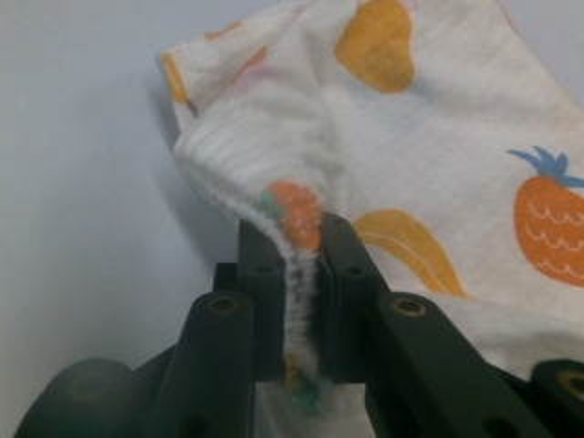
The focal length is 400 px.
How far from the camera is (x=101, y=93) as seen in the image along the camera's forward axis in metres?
0.124

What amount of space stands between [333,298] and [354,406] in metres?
0.027

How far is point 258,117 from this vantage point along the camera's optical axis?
0.287 ft

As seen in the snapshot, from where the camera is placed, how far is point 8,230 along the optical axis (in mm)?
102

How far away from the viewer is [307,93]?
0.098 m

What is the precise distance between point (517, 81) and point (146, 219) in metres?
0.117

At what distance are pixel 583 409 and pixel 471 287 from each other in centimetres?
4.7

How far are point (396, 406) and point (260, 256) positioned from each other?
3.5cm

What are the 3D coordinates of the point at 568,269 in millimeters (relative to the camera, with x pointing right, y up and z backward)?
(67, -12, -102)

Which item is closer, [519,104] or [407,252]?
[407,252]

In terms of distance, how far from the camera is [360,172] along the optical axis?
4.16 inches

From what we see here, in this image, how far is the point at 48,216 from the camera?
4.18 inches

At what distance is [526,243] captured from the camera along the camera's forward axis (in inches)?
4.07

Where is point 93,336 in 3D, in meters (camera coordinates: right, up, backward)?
(-0.051, -0.031, -0.098)

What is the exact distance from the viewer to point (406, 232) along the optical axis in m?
0.100

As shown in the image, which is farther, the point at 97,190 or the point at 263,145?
the point at 97,190

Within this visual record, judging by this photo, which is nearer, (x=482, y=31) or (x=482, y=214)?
(x=482, y=214)

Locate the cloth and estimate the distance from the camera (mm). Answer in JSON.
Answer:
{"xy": [435, 165], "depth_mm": 107}
